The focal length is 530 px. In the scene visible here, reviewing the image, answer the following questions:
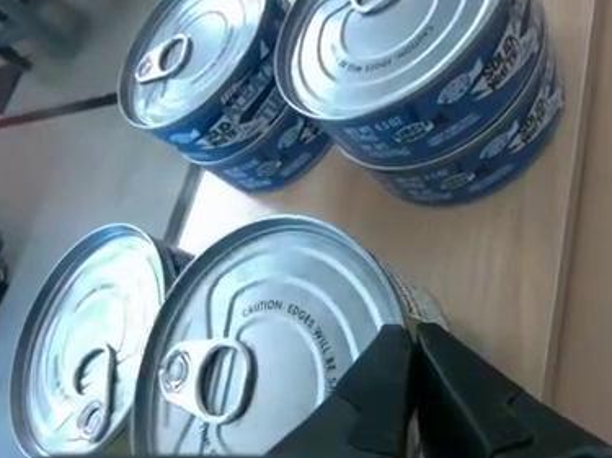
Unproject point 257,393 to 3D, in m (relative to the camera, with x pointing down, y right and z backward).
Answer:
(0.039, -0.011, -0.125)

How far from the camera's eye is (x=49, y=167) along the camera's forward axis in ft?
8.90

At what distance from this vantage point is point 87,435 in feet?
0.54

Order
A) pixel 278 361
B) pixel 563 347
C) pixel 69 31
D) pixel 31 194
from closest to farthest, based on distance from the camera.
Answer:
pixel 278 361
pixel 563 347
pixel 31 194
pixel 69 31

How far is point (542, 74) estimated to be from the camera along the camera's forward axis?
0.16m

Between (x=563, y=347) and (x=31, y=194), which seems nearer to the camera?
(x=563, y=347)

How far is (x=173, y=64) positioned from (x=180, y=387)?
5.71 inches

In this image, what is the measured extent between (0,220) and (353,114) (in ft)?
9.95

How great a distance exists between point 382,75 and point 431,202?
6.0 cm

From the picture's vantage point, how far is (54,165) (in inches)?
105.68

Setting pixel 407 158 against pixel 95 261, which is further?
pixel 95 261

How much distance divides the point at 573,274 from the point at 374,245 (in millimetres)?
80

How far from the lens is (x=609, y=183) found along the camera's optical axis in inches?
8.06

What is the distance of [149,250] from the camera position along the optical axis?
0.611 ft

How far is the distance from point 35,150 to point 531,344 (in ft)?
10.23

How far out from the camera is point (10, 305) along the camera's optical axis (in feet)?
7.80

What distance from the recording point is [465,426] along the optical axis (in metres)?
0.07

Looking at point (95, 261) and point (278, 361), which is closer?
point (278, 361)

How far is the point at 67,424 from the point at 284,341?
9.2 centimetres

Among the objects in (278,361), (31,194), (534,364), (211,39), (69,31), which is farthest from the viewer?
(69,31)

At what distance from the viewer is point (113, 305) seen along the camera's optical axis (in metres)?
0.18

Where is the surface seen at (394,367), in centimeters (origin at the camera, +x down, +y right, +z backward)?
(2.2, 1.4, -8.1)

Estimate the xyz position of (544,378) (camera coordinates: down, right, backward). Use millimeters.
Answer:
(45, 72, -151)
